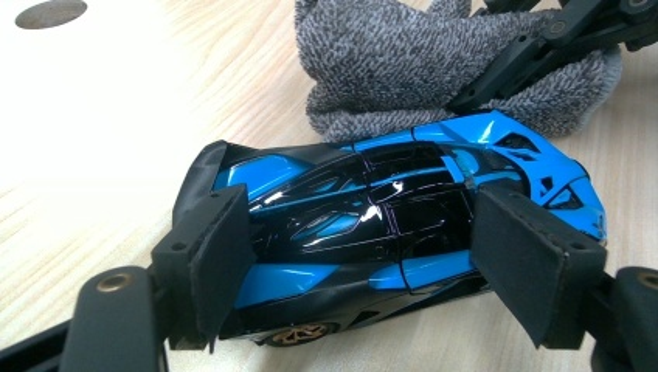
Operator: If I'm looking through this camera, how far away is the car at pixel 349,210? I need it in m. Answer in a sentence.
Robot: In camera coordinates, the car at pixel 349,210 has a depth of 0.093 m.
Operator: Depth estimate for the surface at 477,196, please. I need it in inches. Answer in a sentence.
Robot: The depth of the surface at 477,196 is 3.4 in.
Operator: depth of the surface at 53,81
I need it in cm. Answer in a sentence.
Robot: The distance between the lens and the surface at 53,81 is 20.5 cm.
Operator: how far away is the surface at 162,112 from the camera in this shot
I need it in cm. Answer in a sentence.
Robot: The camera is separated from the surface at 162,112 by 18.5 cm.
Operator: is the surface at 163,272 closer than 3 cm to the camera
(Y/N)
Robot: N.
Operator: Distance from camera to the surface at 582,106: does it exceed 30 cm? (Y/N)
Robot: N.
